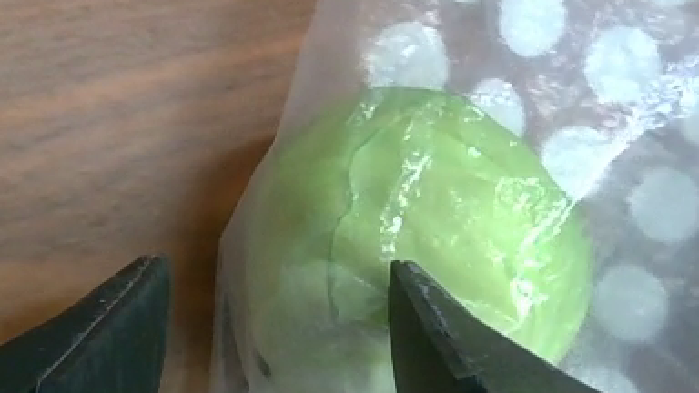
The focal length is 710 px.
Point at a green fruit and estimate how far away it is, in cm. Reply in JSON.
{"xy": [401, 173], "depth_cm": 16.0}
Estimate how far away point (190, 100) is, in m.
0.215
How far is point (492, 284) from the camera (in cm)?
15.5
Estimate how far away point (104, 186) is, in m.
0.201
